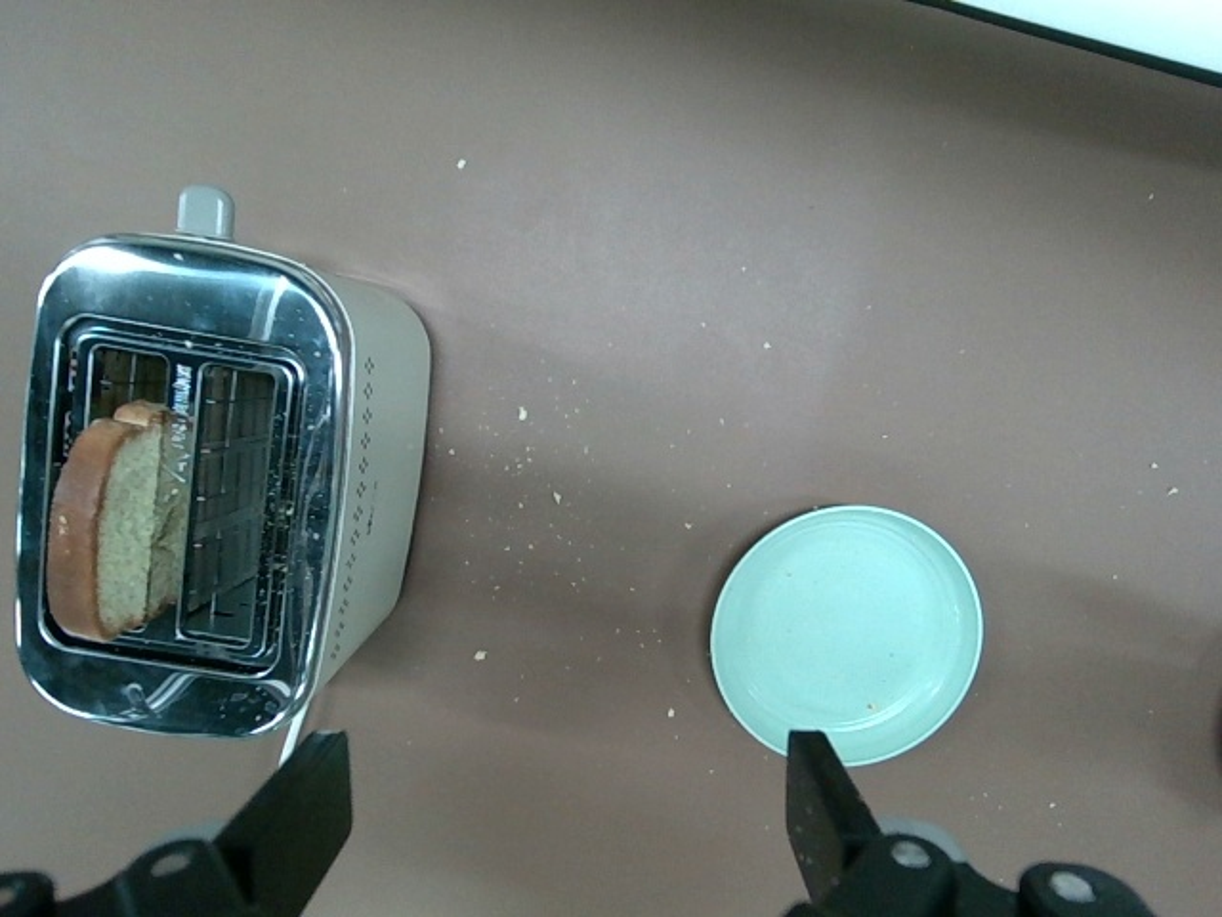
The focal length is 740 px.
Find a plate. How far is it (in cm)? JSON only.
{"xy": [846, 619], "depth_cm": 55.2}
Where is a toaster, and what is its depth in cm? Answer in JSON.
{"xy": [291, 367], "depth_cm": 34.9}
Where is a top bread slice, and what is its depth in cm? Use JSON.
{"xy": [117, 533], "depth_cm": 32.1}
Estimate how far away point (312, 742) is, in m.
0.139
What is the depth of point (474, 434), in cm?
53.4
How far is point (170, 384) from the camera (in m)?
0.347
